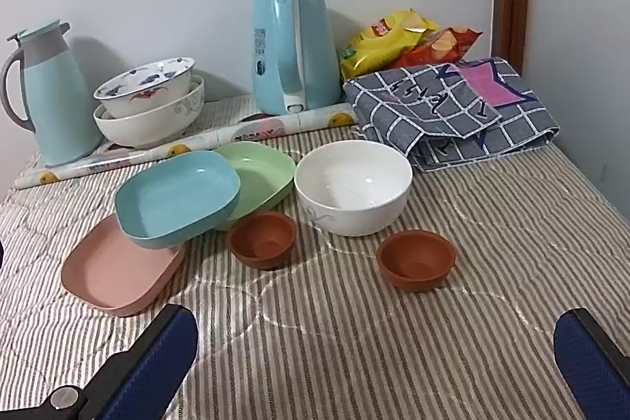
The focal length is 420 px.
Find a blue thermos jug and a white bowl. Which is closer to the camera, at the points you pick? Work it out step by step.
Blue thermos jug: at (297, 76), depth ≈ 56.7 cm
White bowl: at (351, 184), depth ≈ 47.9 cm
Comparison: 47.9 < 56.7
Closer to the camera: white bowl
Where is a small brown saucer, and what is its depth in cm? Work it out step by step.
Position in the image: (415, 258)
Edges: (377, 260), (454, 260)
Span in pixels = 454 - 377 = 77 px
True span ≈ 7.3 cm
Depth = focal length · true span / span in pixels = 420 · 7.3 / 77 = 39.8 cm
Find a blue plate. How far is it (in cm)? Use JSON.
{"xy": [183, 196], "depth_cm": 44.6}
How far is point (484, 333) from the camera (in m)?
0.341
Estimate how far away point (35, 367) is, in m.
0.289
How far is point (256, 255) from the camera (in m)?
0.417
